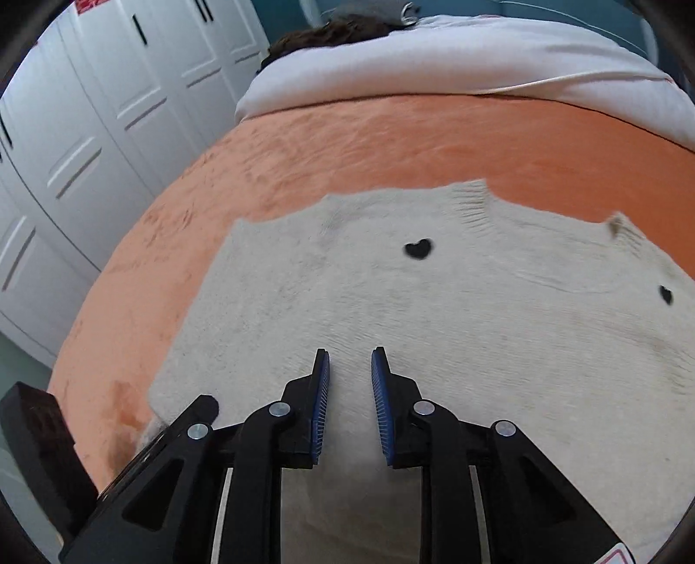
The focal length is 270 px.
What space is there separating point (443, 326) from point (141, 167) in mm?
1275

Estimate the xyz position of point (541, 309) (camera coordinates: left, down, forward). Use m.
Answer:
(-0.114, 0.010, 0.129)

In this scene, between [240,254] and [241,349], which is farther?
[240,254]

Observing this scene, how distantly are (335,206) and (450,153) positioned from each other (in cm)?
16.0

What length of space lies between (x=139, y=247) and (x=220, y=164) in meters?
0.214

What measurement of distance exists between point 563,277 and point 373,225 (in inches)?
5.68

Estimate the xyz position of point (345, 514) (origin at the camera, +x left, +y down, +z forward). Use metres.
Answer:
(0.001, 0.108, 0.098)

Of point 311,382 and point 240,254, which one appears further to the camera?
point 240,254

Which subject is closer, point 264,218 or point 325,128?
point 264,218

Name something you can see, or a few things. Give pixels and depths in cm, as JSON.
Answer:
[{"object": "sweater", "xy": [455, 304], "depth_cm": 14.7}]

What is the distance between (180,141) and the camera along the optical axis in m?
0.930

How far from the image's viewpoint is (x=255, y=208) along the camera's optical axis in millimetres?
283

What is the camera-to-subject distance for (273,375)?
15.0cm

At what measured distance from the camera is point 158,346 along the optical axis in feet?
0.658

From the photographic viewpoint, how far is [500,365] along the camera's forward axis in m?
0.120

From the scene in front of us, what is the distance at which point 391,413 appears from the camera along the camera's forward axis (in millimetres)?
81

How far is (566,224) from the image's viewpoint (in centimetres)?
16.0

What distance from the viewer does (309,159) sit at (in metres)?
0.327
